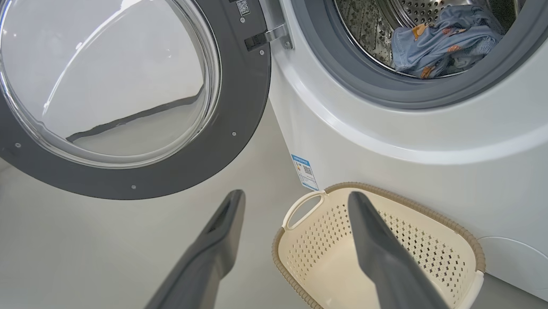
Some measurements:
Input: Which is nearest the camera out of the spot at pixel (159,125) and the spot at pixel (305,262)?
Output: The spot at pixel (159,125)
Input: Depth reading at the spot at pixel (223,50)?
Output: About 16.1 in
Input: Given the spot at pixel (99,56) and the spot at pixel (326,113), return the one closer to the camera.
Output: The spot at pixel (99,56)
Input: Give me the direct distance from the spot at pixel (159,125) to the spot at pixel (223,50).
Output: About 6.1 in
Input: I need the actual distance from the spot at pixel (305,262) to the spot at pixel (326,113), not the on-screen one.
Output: About 11.3 in
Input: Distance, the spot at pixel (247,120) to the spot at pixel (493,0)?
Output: About 20.2 in
